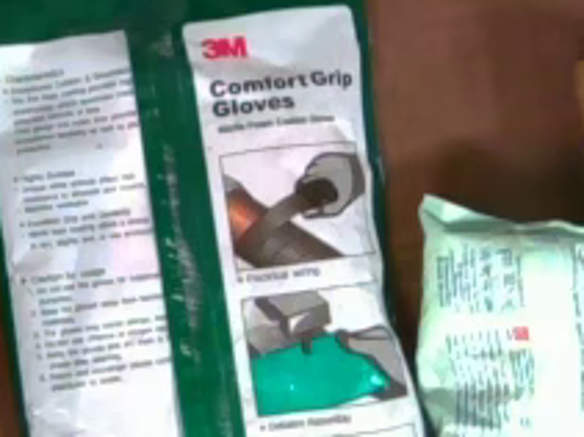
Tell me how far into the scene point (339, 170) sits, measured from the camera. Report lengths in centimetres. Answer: Estimated at 31.1 centimetres.
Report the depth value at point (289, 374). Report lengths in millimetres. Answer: About 299 millimetres from the camera.
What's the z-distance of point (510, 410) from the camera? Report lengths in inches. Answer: About 12.1 inches.
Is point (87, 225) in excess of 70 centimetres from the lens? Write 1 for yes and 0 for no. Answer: 0
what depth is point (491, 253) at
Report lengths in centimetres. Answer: It's roughly 30.2 centimetres from the lens.
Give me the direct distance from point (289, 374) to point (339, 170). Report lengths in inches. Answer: That's roughly 2.7 inches.
